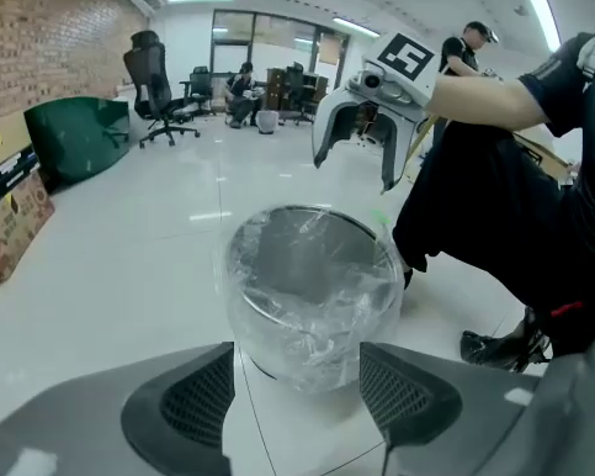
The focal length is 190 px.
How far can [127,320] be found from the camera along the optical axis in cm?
37.9

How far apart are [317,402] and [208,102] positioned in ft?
16.55

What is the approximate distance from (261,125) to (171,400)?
2.61m

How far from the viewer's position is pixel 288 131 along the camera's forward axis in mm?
2550

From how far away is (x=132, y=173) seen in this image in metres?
1.07

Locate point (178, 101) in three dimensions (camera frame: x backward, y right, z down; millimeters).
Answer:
(-1468, -1172, -1390)

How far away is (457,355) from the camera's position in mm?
424

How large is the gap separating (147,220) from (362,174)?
1.55 meters

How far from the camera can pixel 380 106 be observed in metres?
0.20

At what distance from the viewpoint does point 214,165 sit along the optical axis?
123.0cm

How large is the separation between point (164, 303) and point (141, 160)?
150.4 cm

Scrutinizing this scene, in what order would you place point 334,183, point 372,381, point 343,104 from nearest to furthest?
point 372,381, point 343,104, point 334,183

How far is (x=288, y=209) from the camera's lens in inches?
13.42

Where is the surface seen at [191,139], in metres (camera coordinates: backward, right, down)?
(-1.781, -1.145, -1.096)

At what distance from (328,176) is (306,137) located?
135.4cm

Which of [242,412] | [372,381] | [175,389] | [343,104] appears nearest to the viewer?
[175,389]

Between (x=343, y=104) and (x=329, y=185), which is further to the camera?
(x=329, y=185)

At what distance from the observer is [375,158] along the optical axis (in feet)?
6.93

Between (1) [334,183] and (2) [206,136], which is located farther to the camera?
(2) [206,136]

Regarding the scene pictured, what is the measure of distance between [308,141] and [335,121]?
87.24 inches

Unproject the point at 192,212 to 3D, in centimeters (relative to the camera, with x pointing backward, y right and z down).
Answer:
(-78.0, -47.3, -12.2)

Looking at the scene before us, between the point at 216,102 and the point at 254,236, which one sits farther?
the point at 216,102

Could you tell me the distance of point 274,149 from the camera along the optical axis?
168.0cm
